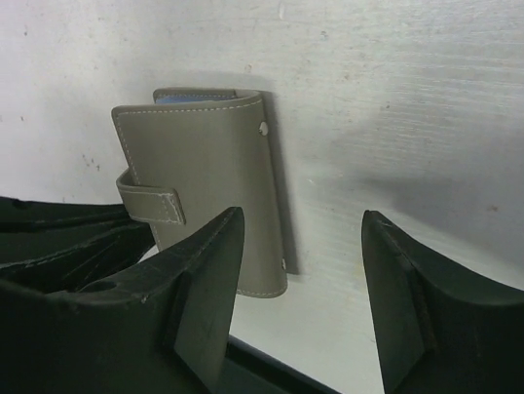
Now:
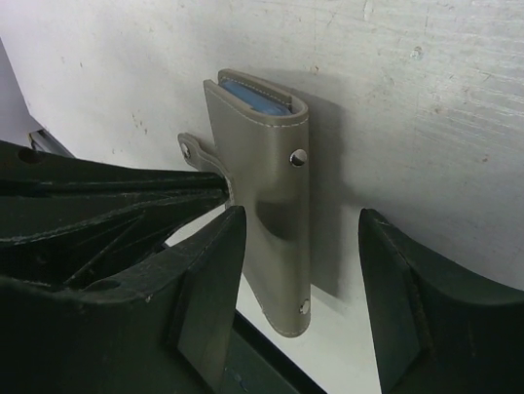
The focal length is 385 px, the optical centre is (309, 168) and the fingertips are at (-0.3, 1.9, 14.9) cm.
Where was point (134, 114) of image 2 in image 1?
[85, 153]
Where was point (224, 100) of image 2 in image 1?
[169, 111]
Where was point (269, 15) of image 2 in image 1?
[204, 31]
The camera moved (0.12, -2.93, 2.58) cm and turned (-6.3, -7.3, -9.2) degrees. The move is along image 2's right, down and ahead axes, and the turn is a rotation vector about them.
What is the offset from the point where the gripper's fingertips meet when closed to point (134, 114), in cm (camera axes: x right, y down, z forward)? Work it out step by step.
Match in image 1: (85, 153)
Lens distortion: small
Without the rotation = (85, 153) rotated by (6.3, 7.3, 9.2) degrees = (152, 82)
Shift in y = 82 - 114 = -32 px
Pixels from centre = 82 - 168 = -86 px
Depth = (focal length * move down - pixels from centre * move ahead) / shift = (385 * (-2.93) - (-86) * 2.58) / (-32) = (-1128.05 - (-221.88)) / (-32) = -906.17 / (-32) = 28.3 cm
Right of the camera = (x - centre x) * depth / focal length = (134 - 309) * 28.3 / 385 = -12.9 cm
Down from the camera = (y - centre y) * depth / focal length = (114 - 168) * 28.3 / 385 = -4.0 cm
Offset = (right, down, depth) - fingertips = (-12.9, -4.0, 28.3) - (-0.3, 1.9, 14.9) = (-12.6, -5.9, 13.4) cm
Would closing now pinch that exact spot? no
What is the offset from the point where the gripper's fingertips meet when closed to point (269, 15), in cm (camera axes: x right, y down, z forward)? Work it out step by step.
Match in image 1: (204, 31)
Lens distortion: small
Without the rotation = (204, 31) rotated by (6.3, 7.3, 9.2) degrees = (278, -27)
Shift in y = -27 - 15 = -42 px
Pixels from centre = -27 - 168 = -195 px
Depth = (focal length * move down - pixels from centre * move ahead) / shift = (385 * (-2.93) - (-195) * 2.58) / (-42) = (-1128.05 - (-503.1)) / (-42) = -624.95 / (-42) = 14.9 cm
Right of the camera = (x - centre x) * depth / focal length = (269 - 309) * 14.9 / 385 = -1.5 cm
Down from the camera = (y - centre y) * depth / focal length = (15 - 168) * 14.9 / 385 = -5.9 cm
Offset = (right, down, depth) - fingertips = (-1.5, -5.9, 14.9) - (-0.3, 1.9, 14.9) = (-1.2, -7.8, 0.0) cm
Would closing now pinch that exact spot? no
